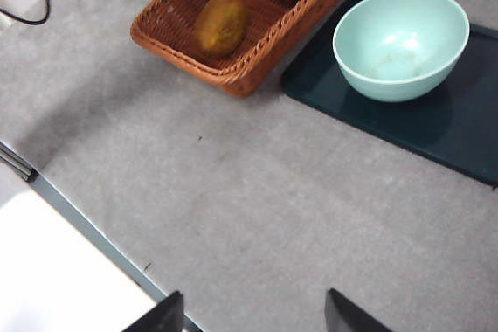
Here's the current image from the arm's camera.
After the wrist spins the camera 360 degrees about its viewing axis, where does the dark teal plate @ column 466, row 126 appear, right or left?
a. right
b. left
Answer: a. right
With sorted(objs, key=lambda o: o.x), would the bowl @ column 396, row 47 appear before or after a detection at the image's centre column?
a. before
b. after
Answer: b. after
